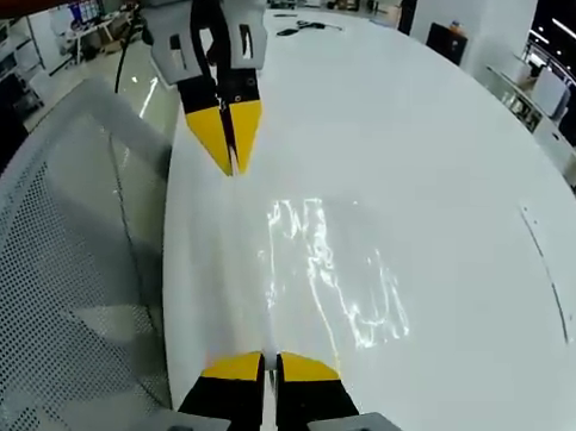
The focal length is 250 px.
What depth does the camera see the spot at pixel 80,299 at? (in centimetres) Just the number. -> 15.0
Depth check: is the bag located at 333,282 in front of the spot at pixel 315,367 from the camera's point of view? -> nope
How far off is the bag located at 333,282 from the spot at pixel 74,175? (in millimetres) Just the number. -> 283
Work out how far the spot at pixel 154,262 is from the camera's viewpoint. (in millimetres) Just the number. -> 247
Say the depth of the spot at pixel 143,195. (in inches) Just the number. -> 10.7
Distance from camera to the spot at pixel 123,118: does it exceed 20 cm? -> yep
